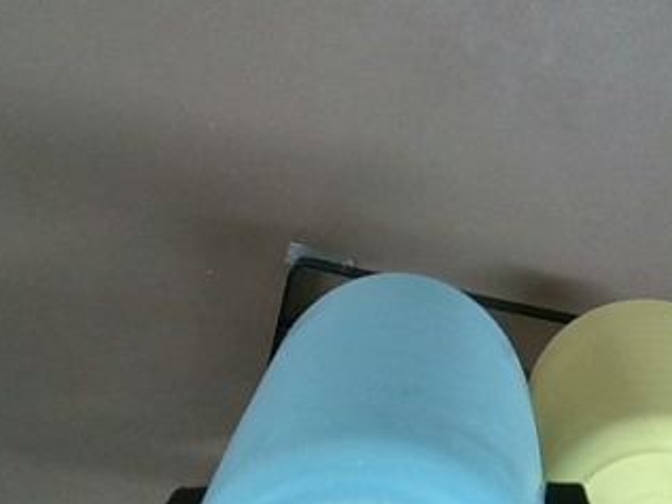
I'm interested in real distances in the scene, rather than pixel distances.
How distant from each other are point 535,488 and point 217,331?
227 millimetres

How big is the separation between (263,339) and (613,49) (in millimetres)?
184

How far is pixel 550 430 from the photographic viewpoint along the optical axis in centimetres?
20.0

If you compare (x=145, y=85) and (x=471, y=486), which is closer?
(x=471, y=486)

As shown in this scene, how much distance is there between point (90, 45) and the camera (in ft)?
1.06

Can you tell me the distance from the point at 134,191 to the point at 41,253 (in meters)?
0.04

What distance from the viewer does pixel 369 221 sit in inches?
13.10

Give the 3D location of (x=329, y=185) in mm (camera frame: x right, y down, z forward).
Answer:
(-2, -27, 330)

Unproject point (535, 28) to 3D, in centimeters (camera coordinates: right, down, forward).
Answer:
(7.8, -8.8, 31.4)

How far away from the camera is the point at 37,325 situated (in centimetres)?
34.8

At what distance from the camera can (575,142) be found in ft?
1.06

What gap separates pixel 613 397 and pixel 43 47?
24.9 centimetres

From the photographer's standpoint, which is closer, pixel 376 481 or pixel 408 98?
pixel 376 481

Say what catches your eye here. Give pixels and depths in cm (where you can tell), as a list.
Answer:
- yellow cup (670, 460): 17.4 cm
- light blue cup (376, 498): 11.5 cm
- rack (306, 291)

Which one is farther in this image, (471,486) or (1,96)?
(1,96)

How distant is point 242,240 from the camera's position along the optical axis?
33.7 centimetres

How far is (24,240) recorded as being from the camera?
34.1cm

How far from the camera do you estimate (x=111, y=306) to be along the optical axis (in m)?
0.34
